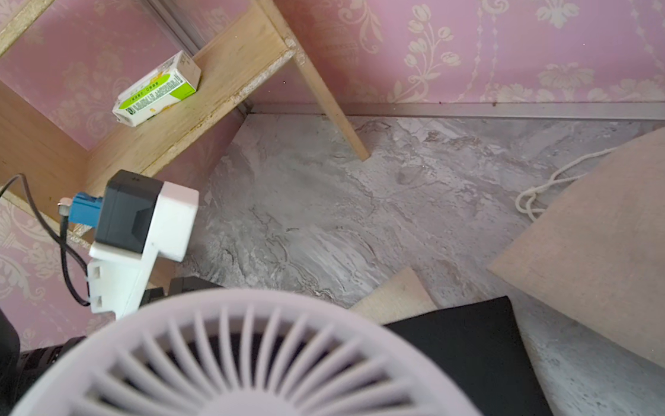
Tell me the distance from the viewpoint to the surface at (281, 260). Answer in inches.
23.4
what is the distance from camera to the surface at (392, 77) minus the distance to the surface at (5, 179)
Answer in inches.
8.2
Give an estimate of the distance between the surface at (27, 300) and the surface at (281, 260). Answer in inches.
18.3
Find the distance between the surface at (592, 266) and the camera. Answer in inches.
14.6
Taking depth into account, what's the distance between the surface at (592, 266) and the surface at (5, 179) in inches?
24.1
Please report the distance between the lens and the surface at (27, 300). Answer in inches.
24.2
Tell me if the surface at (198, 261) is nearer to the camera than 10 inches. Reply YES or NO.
NO
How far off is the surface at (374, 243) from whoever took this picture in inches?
21.3
